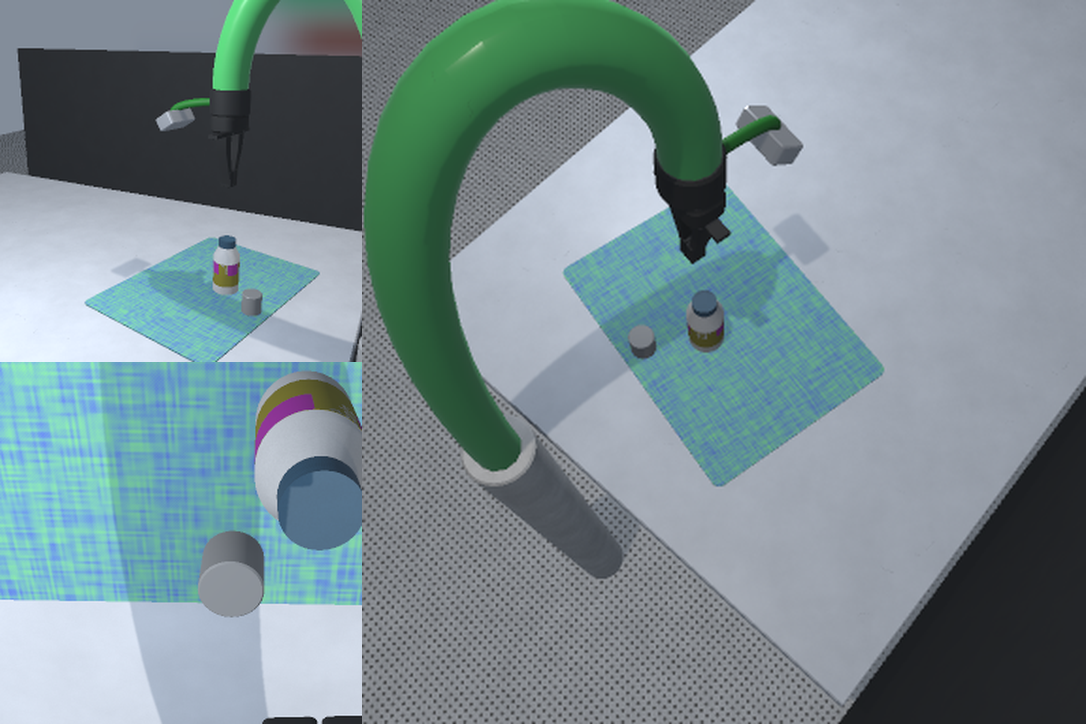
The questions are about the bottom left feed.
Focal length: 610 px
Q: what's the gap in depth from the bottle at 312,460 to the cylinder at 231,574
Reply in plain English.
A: Around 9.0 cm deeper.
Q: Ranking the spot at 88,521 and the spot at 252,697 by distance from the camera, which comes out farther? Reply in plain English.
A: It's the spot at 252,697.
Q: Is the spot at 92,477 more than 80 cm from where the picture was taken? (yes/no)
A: no
